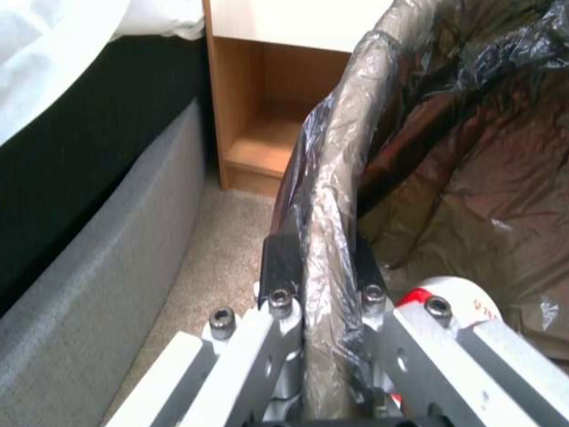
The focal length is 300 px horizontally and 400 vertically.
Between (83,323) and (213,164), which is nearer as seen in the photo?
(83,323)

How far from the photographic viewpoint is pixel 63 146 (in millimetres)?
339

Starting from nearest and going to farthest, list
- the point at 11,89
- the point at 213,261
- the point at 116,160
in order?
the point at 11,89, the point at 116,160, the point at 213,261

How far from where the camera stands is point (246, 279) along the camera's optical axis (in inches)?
22.52

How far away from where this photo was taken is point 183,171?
1.911 ft

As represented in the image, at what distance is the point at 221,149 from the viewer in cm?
68.9

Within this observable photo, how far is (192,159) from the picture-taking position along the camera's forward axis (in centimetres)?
63.5

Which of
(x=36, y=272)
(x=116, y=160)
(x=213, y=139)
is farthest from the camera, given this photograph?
(x=213, y=139)

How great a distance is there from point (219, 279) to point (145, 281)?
0.475 feet

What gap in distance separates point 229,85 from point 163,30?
0.719ft

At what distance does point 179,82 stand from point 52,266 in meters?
0.32

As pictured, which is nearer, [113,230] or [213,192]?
[113,230]

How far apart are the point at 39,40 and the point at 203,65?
1.456ft

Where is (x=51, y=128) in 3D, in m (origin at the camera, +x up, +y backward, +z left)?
(0.069, -0.319, 0.252)

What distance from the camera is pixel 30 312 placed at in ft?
0.97

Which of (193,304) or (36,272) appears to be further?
(193,304)

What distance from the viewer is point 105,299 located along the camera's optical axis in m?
0.38

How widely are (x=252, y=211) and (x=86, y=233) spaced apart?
1.186 feet

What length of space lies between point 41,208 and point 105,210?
0.09m

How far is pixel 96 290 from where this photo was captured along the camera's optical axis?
36.0 cm

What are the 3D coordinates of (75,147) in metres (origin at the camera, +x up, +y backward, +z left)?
(0.060, -0.357, 0.253)

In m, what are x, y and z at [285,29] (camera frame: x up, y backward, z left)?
(0.246, -0.532, -0.001)

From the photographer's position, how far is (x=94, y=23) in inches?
9.04
